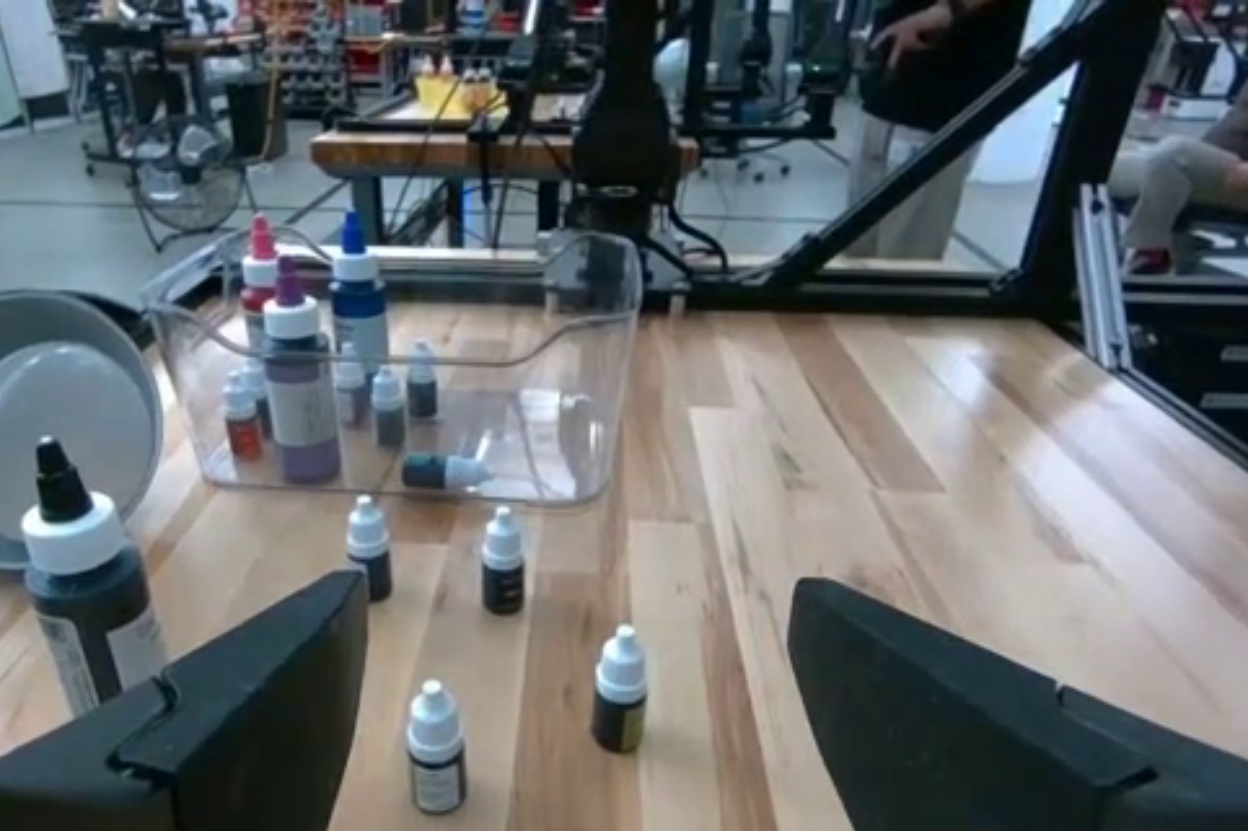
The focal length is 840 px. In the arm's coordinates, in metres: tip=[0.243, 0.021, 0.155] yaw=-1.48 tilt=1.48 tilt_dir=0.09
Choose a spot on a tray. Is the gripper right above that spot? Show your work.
Tray: at (565, 389)
Going straight down, the gripper lands: below the picture
Offset right in the picture ~ 0.010 m
Offset up in the picture ~ 0.288 m
Picture right, in the arm's axes = (cos(yaw), sin(yaw)) = (cos(-1.48), sin(-1.48)) = (0.091, -0.996)
Picture up, in the arm's axes = (-sin(yaw), cos(yaw)) = (0.996, 0.091)
Move = offset right * picture right + offset up * picture up = 0.010 * (0.091, -0.996) + 0.288 * (0.996, 0.091) = (0.288, 0.016) m
Target = tip + move = (0.243, 0.021) + (0.288, 0.016) = (0.531, 0.037) m
Length of the move = sqrt(0.288**2 + 0.016**2) = 0.288 m
Lined up (within 0.02 m)? 0.288 >= 0.02, so no
